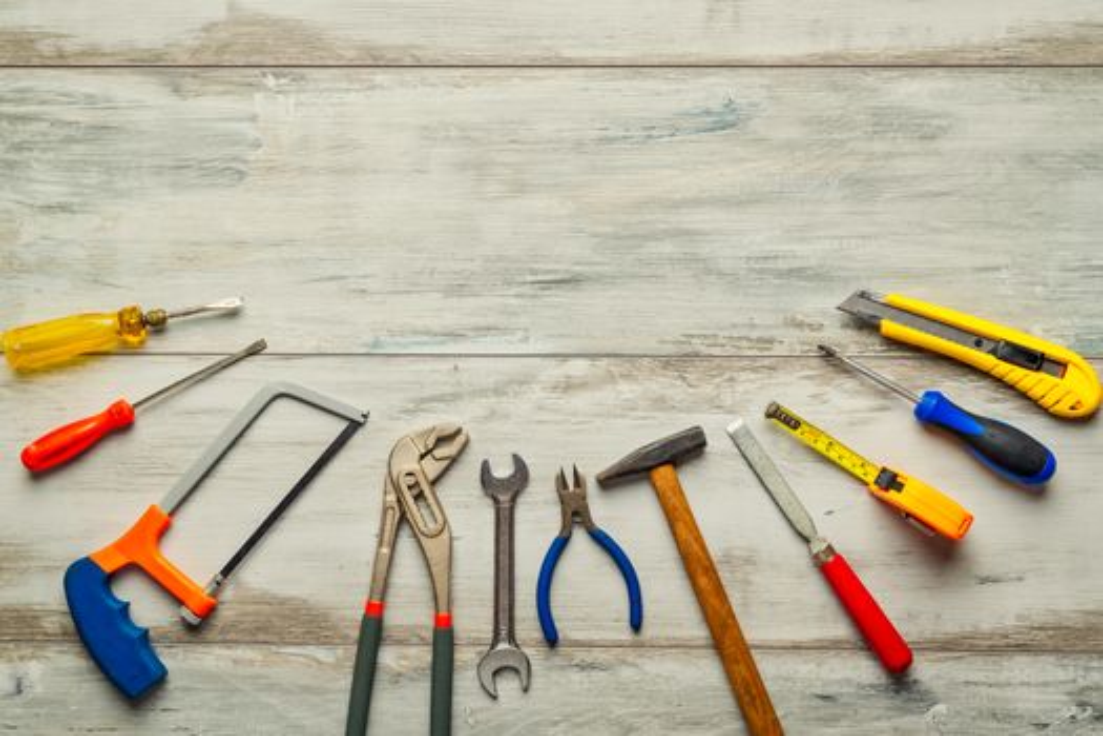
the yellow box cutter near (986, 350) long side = 0.192 metres
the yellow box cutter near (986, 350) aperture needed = 0.034 metres
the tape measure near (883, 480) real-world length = 0.161 metres
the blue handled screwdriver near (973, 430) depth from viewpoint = 1.141 metres
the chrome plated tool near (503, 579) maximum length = 0.167 metres
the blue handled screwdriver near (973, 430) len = 0.183 metres
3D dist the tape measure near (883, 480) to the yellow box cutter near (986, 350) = 0.122 metres
